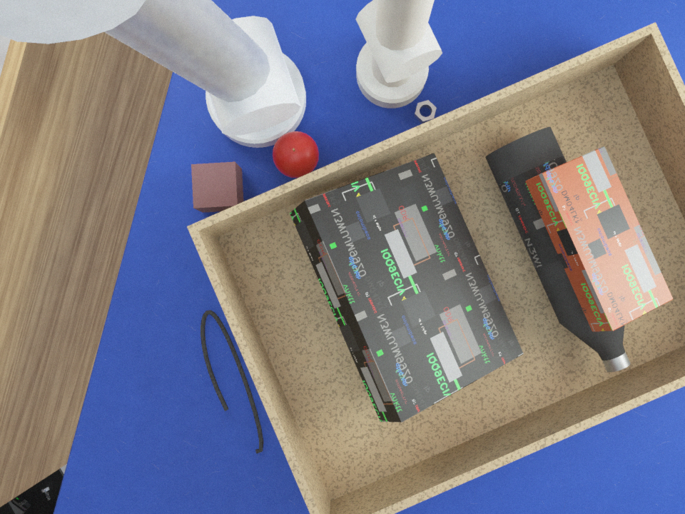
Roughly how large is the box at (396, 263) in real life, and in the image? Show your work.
True size ≈ 27.6 cm
Edges: (359, 180), (454, 393)
Apparent size = √((454 − 359)² + (393 − 180)²) = 233 px
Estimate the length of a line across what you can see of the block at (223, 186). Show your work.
True size ≈ 6.2 cm
Edges: (193, 188), (242, 185)
Apparent size = √((242 − 193)² + (188 − 185)²) = 49 px
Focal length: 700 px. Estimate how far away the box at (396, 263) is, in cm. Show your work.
Depth = focal length × true size ÷ apparent size = 700 × 27.6 ÷ 233 = 82.9 cm
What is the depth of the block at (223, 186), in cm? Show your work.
Depth = focal length × true size ÷ apparent size = 700 × 6.2 ÷ 49 = 88.6 cm
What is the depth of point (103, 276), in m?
1.30
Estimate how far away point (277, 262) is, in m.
0.93
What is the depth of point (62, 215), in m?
1.05
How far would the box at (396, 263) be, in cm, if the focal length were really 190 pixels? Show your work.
Depth = focal length × true size ÷ apparent size = 190 × 27.6 ÷ 233 = 22.5 cm
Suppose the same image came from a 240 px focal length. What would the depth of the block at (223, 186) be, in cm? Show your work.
Depth = focal length × true size ÷ apparent size = 240 × 6.2 ÷ 49 = 30.4 cm
